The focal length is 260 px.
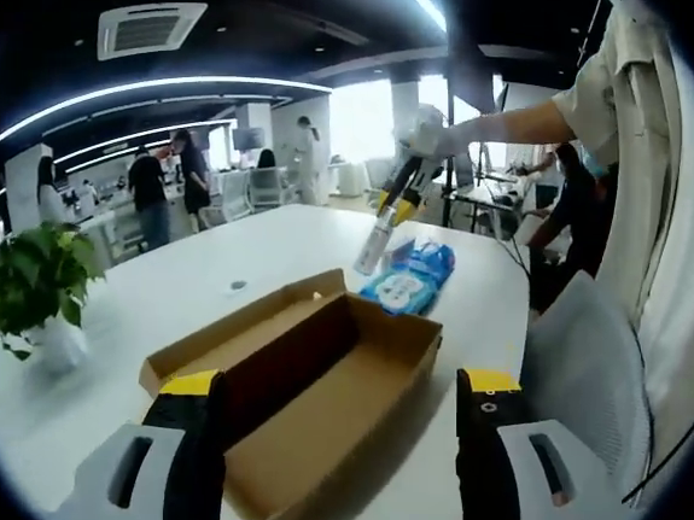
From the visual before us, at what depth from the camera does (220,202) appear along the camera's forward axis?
2426 mm

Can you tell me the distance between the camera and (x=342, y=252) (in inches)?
28.66

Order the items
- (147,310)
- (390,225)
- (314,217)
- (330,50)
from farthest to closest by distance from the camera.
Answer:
1. (330,50)
2. (314,217)
3. (147,310)
4. (390,225)

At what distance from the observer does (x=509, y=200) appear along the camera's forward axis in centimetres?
87.5

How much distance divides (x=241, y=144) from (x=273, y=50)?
1814 mm

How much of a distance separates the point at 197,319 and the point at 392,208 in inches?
17.12

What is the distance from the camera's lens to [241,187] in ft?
8.549

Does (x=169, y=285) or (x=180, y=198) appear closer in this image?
(x=169, y=285)

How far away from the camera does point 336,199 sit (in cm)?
479.8

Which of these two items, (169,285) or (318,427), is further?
(169,285)

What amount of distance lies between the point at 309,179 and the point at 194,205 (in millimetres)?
1753

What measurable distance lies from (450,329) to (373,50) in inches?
181.39

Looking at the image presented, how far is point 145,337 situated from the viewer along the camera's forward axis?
14.86 inches

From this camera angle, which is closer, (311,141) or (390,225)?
(390,225)

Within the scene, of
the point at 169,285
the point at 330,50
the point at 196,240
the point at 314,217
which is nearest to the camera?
the point at 169,285

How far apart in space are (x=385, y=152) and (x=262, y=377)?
5.272m

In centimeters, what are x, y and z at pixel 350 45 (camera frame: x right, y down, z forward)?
(8.8, -372.6, 326.0)

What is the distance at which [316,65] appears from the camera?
3.809 m

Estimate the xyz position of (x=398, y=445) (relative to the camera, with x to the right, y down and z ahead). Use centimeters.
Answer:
(6.0, 21.0, 22.8)

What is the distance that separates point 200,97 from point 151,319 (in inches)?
216.11

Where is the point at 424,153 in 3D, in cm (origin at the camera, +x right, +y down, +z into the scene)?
(12.1, -16.5, 36.0)

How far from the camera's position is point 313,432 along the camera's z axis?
0.810 ft

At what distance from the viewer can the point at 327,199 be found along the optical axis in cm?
479.5
